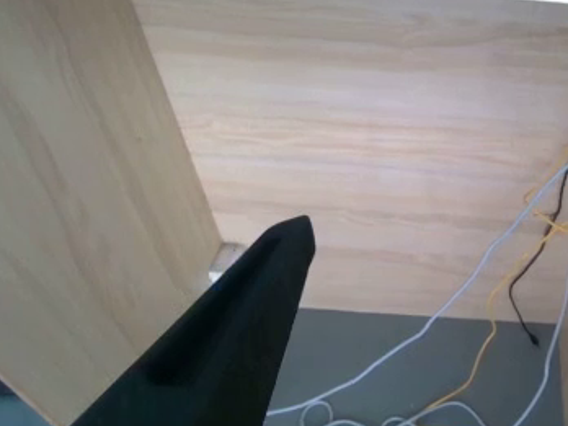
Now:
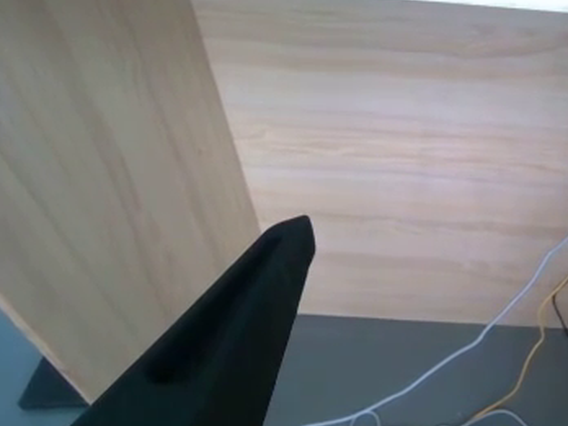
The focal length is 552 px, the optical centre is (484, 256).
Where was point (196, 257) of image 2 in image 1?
[136, 243]
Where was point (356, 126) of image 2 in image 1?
[301, 116]
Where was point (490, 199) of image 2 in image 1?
[439, 191]
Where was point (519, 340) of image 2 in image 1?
[472, 332]
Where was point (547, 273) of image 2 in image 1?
[501, 266]
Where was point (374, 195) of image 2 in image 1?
[324, 185]
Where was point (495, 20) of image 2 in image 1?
[430, 10]
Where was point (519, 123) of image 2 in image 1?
[462, 114]
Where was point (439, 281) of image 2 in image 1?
[395, 273]
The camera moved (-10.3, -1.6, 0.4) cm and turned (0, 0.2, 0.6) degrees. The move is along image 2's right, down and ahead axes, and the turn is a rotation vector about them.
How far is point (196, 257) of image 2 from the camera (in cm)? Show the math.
Same point in image 1: (136, 243)
Lens distortion: small
With the camera's turn undone = (136, 243) rotated by (0, -0.2, -0.6) degrees = (133, 247)
Parallax in x = 133 - 196 = -63 px
Pixels from centre = 133 - 484 = -351 px
Depth = (focal length * move right - pixels from centre * move ahead) / parallax = (552 * (-10.3) - (-351) * 0.4) / (-63) = (-5685.6 - (-140.4)) / (-63) = -5545.2 / (-63) = 88.0 cm
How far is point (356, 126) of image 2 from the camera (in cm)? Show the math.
Same point in image 1: (301, 116)
Lens distortion: small
With the camera's turn undone = (301, 116) rotated by (0, -0.2, -0.6) degrees = (297, 118)
Parallax in x = 297 - 356 = -59 px
Pixels from centre = 297 - 484 = -187 px
Depth = (focal length * move right - pixels from centre * move ahead) / parallax = (552 * (-10.3) - (-187) * 0.4) / (-59) = (-5685.6 - (-74.8)) / (-59) = -5610.8 / (-59) = 95.1 cm
